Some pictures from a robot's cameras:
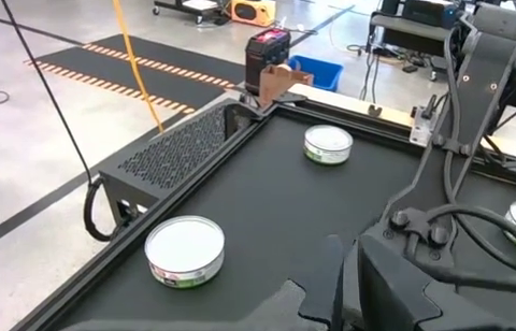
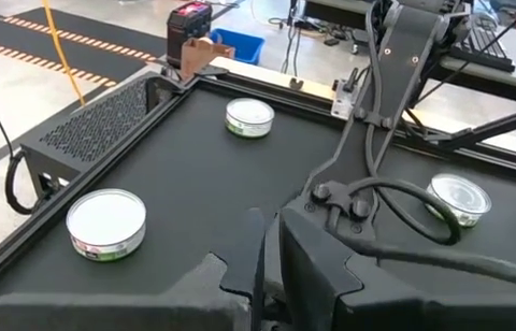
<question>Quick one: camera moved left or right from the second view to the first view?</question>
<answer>Left.</answer>
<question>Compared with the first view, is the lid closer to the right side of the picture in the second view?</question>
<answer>No.</answer>
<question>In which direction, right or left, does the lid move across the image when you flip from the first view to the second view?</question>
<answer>Left.</answer>
